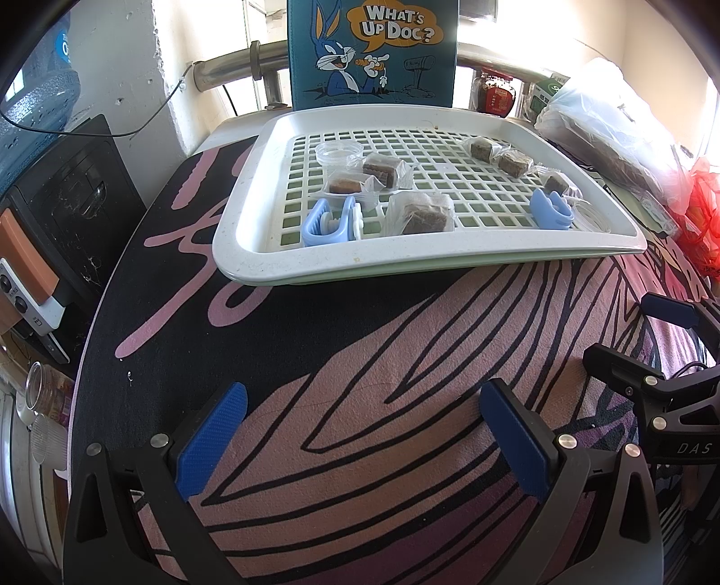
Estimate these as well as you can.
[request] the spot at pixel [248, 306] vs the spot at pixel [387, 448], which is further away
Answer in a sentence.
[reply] The spot at pixel [248, 306] is the farther one.
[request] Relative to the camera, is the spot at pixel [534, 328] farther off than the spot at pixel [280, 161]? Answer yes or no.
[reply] No.
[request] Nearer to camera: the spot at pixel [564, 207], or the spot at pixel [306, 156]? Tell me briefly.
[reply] The spot at pixel [564, 207], it seems.
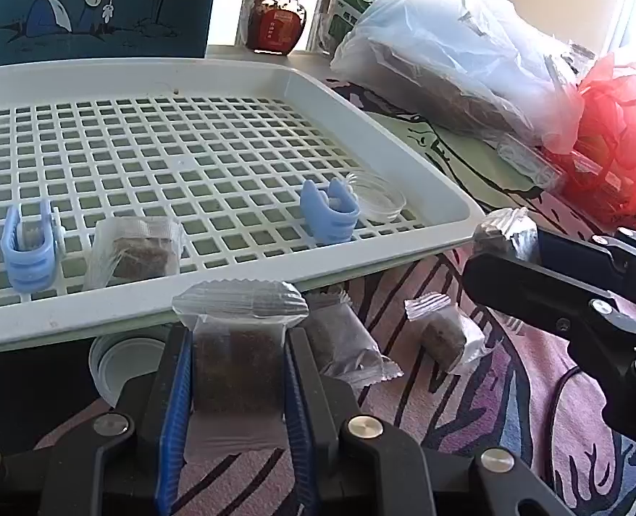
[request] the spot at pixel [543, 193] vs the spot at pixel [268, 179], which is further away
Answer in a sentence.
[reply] The spot at pixel [543, 193] is the farther one.
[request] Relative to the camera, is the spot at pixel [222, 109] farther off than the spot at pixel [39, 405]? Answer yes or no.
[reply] Yes.
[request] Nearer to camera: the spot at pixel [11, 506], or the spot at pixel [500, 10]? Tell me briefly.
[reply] The spot at pixel [11, 506], it seems.
